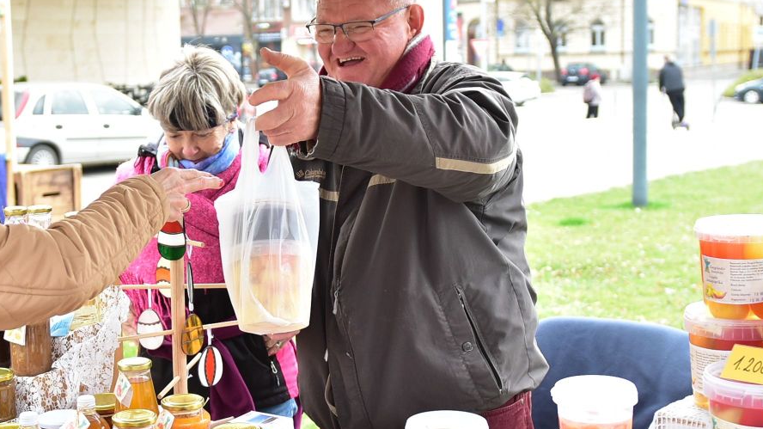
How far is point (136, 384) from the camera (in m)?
2.014
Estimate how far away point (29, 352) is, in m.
2.121
